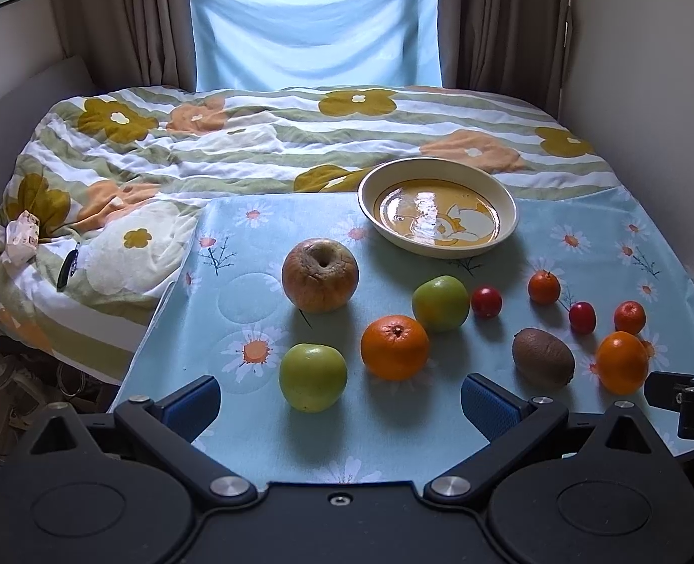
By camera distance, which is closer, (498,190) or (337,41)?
(498,190)

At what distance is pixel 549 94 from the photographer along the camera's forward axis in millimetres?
1336

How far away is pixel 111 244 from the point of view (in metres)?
0.731

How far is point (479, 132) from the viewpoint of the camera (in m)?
1.035

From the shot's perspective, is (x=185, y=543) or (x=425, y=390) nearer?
(x=185, y=543)

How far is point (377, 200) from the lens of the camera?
0.485 metres

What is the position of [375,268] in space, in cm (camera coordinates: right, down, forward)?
(3.1, -1.5, 41.6)

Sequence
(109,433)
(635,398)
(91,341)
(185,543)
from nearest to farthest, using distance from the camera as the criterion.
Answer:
(185,543)
(109,433)
(635,398)
(91,341)

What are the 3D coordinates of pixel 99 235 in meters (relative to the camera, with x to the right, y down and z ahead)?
(-0.598, -0.117, 0.760)

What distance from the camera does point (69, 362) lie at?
692 mm

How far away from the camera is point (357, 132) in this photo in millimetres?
1057

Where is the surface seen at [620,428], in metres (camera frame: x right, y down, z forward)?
(0.075, 0.039, 0.075)

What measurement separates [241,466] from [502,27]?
5.711ft

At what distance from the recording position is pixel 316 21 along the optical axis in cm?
137.6

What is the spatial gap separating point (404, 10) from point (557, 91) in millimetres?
767

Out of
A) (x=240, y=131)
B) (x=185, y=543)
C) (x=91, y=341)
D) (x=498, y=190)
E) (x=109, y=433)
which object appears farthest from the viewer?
(x=240, y=131)

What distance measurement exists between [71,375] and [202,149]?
2.591 ft

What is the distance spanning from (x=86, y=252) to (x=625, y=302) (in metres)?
1.016

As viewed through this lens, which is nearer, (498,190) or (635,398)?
(635,398)

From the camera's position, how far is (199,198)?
88.1 cm

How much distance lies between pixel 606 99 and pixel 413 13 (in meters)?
0.908

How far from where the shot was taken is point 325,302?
0.338m

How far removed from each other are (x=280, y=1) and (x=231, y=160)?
0.951m
